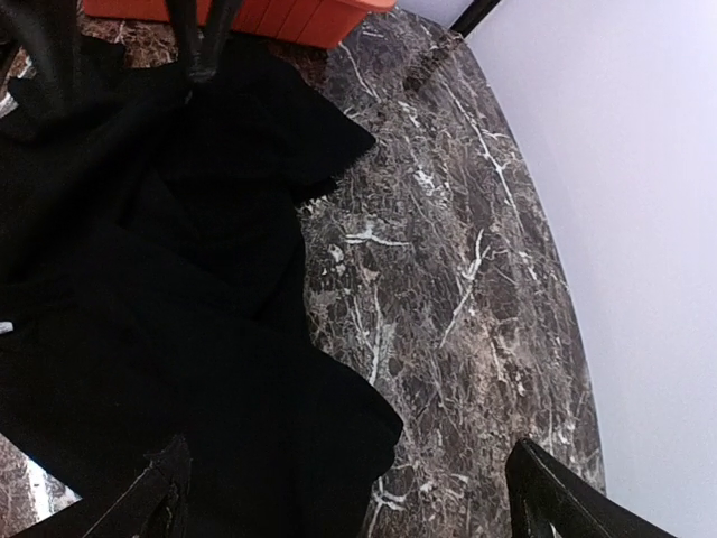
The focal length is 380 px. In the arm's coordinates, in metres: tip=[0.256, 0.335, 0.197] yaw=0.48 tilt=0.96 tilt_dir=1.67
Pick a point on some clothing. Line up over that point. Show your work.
Clothing: at (152, 243)
Where the gripper would land: (237, 440)
Error right in the picture ≈ -0.070 m
Error up in the picture ≈ 0.125 m
Picture right, in the arm's axes = (cos(yaw), sin(yaw)) = (cos(0.48), sin(0.48)) = (0.887, 0.462)
Picture up, in the arm's axes = (-sin(yaw), cos(yaw)) = (-0.462, 0.887)
Move = error right · picture right + error up · picture up = -0.070 · (0.887, 0.462) + 0.125 · (-0.462, 0.887) = (-0.120, 0.079) m
Target = tip + move = (0.256, 0.335) + (-0.120, 0.079) = (0.136, 0.414) m
Distance to move = √((-0.120)² + 0.079²) = 0.144 m
Lined up before the move (within 0.02 m)? 0.144 ≥ 0.02, so no
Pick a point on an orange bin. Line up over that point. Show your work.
Orange bin: at (317, 22)
Where the gripper would land: (237, 440)
Error right in the picture ≈ 0.025 m
Error up in the picture ≈ 0.416 m
Picture right, in the arm's axes = (cos(yaw), sin(yaw)) = (cos(0.48), sin(0.48)) = (0.887, 0.462)
Picture up, in the arm's axes = (-sin(yaw), cos(yaw)) = (-0.462, 0.887)
Move = error right · picture right + error up · picture up = 0.025 · (0.887, 0.462) + 0.416 · (-0.462, 0.887) = (-0.170, 0.381) m
Target = tip + move = (0.256, 0.335) + (-0.170, 0.381) = (0.086, 0.716) m
Distance to move = √((-0.170)² + 0.381²) = 0.417 m
Lined up before the move (within 0.02 m)? 0.417 ≥ 0.02, so no
